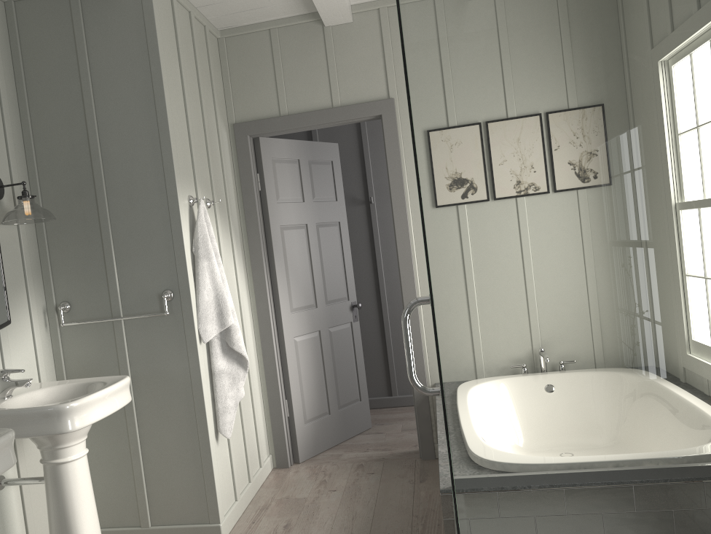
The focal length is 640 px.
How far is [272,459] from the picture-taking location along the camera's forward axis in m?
4.08

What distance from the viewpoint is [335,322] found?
451 centimetres

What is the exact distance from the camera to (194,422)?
3.06 metres

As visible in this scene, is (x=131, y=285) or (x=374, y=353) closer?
(x=131, y=285)

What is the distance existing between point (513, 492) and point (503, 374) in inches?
7.6

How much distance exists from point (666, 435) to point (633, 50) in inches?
23.3

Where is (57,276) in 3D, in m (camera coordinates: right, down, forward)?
(-1.48, 0.05, 3.11)

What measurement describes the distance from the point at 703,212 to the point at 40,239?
2.95 meters

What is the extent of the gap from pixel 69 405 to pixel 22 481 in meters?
0.59

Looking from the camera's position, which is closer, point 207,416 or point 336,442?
point 207,416

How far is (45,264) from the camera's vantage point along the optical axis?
310 cm

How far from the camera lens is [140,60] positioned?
9.88 ft

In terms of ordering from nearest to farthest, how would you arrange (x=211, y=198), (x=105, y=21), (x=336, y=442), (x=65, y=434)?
(x=65, y=434) < (x=105, y=21) < (x=211, y=198) < (x=336, y=442)

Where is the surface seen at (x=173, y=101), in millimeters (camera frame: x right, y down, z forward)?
(-893, -812, 3129)

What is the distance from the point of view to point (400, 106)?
3897 mm

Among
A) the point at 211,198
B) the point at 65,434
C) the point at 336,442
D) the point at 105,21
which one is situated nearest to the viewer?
the point at 65,434

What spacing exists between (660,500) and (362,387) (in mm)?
3726

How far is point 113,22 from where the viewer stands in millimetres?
3018

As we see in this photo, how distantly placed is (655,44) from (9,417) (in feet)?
7.67

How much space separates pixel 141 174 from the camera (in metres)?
3.04

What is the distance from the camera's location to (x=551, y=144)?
3.37ft

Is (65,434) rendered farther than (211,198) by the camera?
No

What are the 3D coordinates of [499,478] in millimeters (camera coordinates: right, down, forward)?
(233, 345, 1060)
